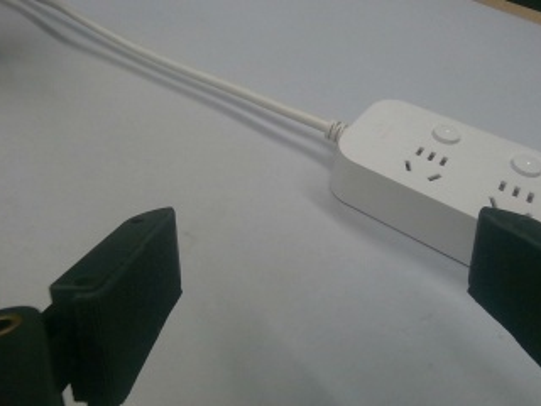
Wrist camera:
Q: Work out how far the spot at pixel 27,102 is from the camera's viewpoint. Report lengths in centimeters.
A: Estimated at 26.5 cm.
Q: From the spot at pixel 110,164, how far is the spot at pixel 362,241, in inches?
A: Around 6.0 in, point to point.
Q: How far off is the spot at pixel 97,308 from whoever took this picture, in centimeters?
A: 6.1 cm.
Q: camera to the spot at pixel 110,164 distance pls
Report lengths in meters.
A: The spot at pixel 110,164 sits about 0.223 m away.
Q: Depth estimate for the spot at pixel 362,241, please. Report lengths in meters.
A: Maybe 0.187 m.
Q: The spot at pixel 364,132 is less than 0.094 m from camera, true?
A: No
